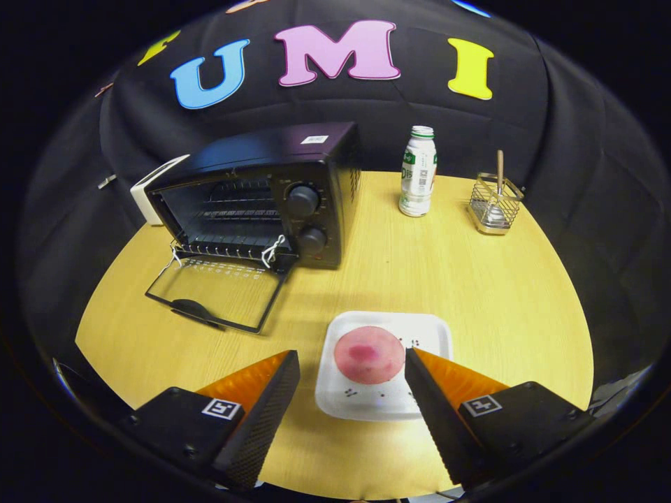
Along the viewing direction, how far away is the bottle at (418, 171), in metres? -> 0.366 m
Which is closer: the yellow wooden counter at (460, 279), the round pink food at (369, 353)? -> the round pink food
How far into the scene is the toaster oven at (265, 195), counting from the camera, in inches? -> 17.1 in
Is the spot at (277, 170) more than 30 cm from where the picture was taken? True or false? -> false
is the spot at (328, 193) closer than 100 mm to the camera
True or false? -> false
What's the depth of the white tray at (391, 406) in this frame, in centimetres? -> 19.0 cm
